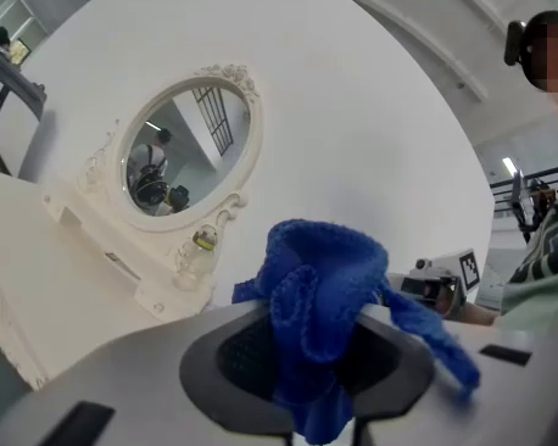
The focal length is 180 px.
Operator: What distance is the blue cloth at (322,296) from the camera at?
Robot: about 0.086 metres
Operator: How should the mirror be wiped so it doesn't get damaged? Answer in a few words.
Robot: Gently, with a soft cloth
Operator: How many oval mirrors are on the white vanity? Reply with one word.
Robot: One
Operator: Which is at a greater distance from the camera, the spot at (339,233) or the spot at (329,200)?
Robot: the spot at (329,200)
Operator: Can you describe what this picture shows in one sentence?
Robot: A gripper holds a crumpled blue cloth in front of an ornate white vanity with an oval mirror, in a bright indoor space.
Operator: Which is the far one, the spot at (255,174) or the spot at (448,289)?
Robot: the spot at (255,174)
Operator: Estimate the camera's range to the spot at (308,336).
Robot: about 0.085 metres
